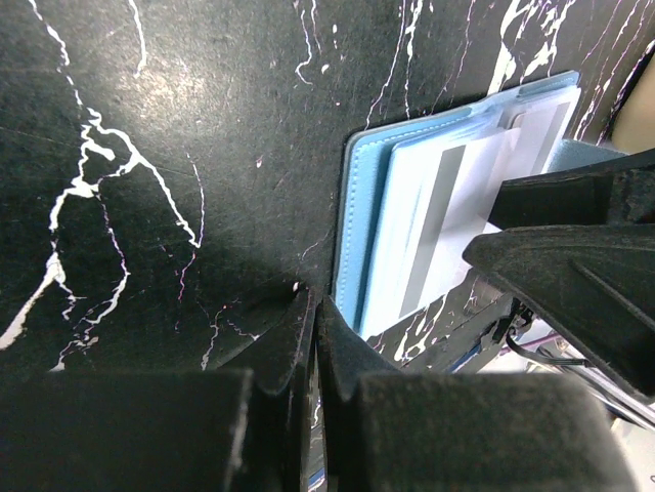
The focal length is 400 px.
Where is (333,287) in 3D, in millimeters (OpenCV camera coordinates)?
(5, 15, 156)

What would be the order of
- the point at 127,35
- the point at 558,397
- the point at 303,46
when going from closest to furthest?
the point at 558,397 → the point at 127,35 → the point at 303,46

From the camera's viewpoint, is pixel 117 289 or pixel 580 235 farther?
pixel 580 235

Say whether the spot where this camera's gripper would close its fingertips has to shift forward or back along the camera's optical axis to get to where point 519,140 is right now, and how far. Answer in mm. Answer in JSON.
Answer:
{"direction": "forward", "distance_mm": 26}

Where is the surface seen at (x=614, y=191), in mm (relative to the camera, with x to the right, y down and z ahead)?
(121, -24, 163)

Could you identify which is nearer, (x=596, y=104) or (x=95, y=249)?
(x=95, y=249)

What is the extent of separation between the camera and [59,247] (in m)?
0.08

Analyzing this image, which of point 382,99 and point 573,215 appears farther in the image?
point 573,215

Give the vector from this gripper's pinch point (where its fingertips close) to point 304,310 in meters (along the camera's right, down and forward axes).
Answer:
(-0.003, 0.000, -0.027)

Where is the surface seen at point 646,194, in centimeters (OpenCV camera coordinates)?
(13.1, -2.2, 16.0)

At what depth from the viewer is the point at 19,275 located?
0.258ft

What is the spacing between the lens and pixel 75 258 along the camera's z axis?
0.277 feet

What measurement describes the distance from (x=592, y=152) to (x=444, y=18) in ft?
0.46

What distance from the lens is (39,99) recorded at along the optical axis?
0.07m

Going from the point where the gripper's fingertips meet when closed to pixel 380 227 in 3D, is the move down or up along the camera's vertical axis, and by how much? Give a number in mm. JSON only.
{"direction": "up", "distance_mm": 27}

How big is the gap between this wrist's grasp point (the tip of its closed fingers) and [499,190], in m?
0.10

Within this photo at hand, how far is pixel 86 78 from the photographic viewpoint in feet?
0.23

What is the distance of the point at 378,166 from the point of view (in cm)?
13.0

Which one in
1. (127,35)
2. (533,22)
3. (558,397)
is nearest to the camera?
(558,397)

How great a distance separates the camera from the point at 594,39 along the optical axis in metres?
0.20

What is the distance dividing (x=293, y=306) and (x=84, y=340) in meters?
0.06

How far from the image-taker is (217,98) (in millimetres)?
87

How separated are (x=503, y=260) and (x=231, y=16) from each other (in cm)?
12.0

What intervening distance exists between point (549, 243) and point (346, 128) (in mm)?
81

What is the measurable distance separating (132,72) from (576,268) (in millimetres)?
144

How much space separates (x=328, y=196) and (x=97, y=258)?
6.8cm

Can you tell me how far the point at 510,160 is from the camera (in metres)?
0.17
